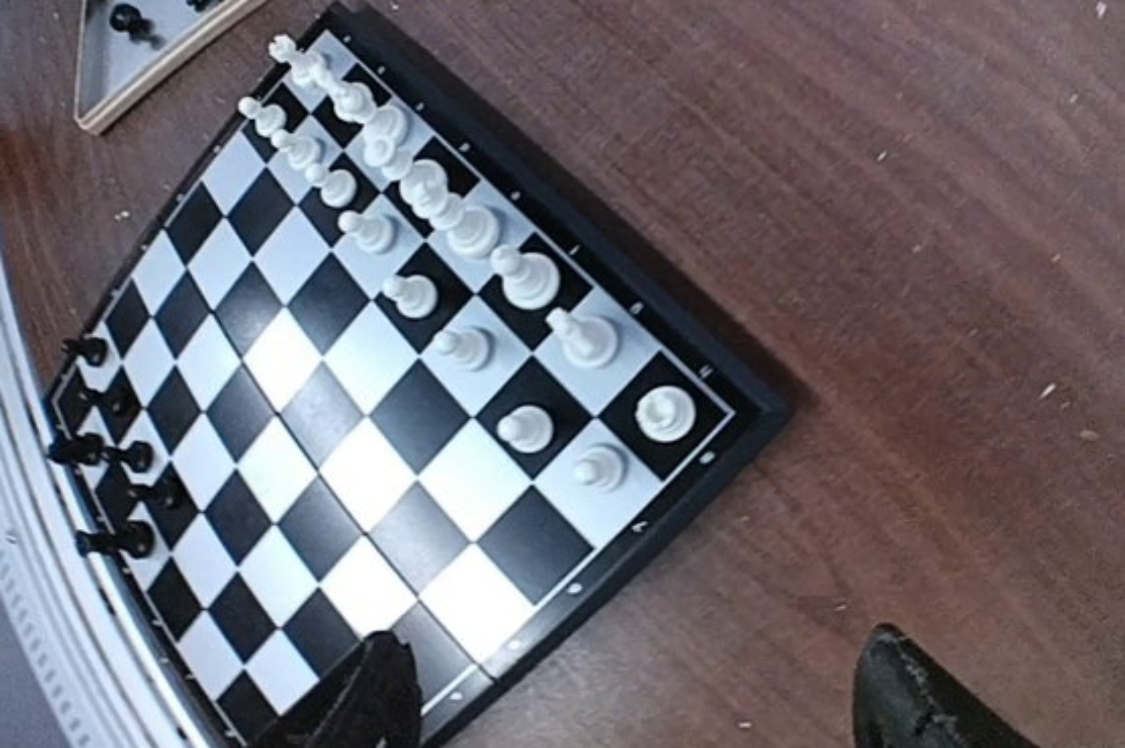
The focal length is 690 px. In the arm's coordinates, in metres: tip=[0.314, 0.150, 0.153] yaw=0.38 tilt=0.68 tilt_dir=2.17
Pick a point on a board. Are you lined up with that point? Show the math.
Board: pixel (361, 504)
Spot straight below the gripper: (703, 558)
Gap right in the picture ≈ -0.125 m
Gap up in the picture ≈ 0.018 m
Picture right, in the arm's axes = (cos(yaw), sin(yaw)) = (cos(0.38), sin(0.38)) = (0.929, 0.371)
Picture up, in the arm's axes = (-sin(yaw), cos(yaw)) = (-0.371, 0.929)
Move = gap right × picture right + gap up × picture up = -0.125 × (0.929, 0.371) + 0.018 × (-0.371, 0.929) = (-0.123, -0.030) m
Target = tip + move = (0.314, 0.150) + (-0.123, -0.030) = (0.191, 0.120) m
Length of the move = √((-0.123)² + (-0.030)²) = 0.127 m
Lined up (within 0.02 m)? 0.127 ≥ 0.02, so no
